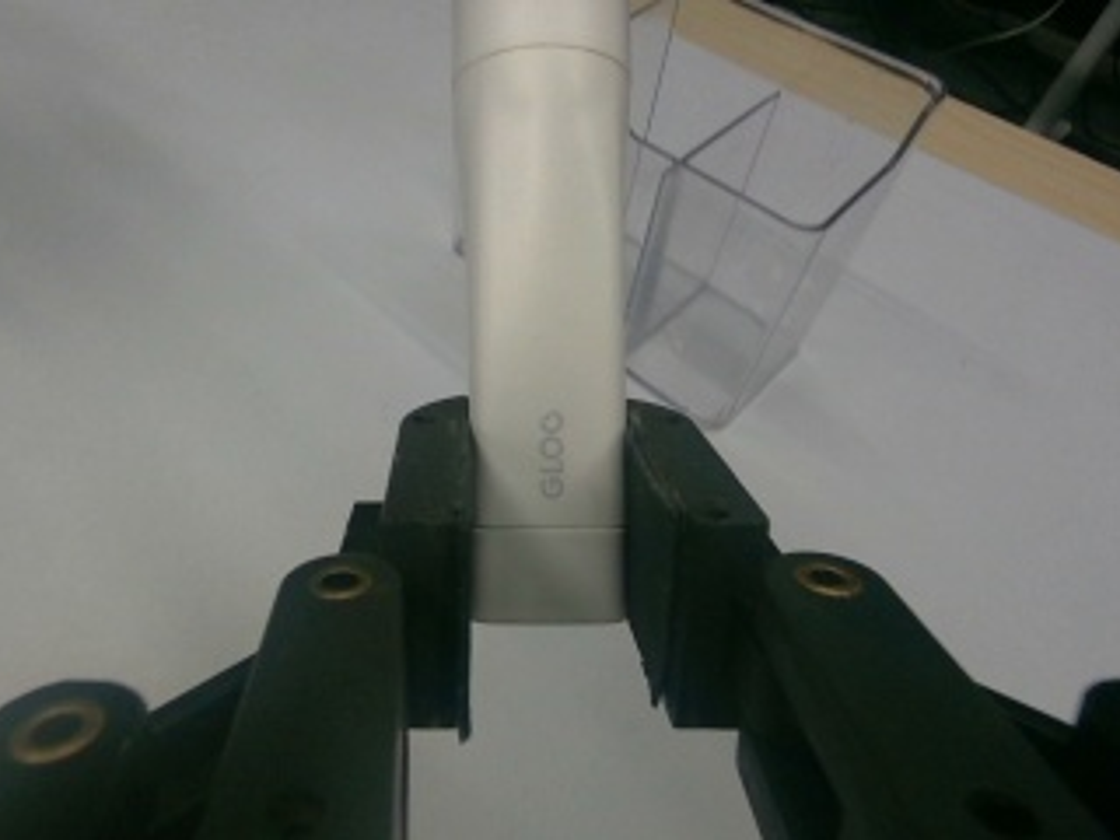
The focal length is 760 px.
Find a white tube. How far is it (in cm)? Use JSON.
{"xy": [540, 47], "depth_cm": 9.3}
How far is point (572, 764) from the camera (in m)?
0.190
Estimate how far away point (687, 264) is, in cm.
21.2
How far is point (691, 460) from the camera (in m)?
0.090
